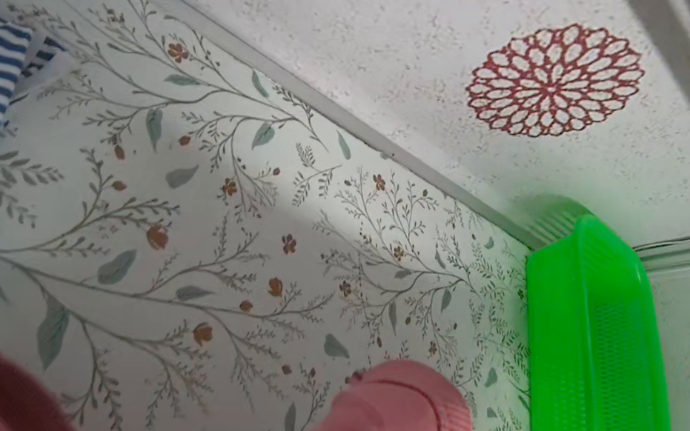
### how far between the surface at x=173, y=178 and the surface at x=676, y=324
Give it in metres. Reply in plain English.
The distance is about 0.806 m.

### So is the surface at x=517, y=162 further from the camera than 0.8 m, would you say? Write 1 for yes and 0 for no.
0

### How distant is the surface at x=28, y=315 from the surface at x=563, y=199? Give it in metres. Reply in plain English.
The distance is about 0.625 m.

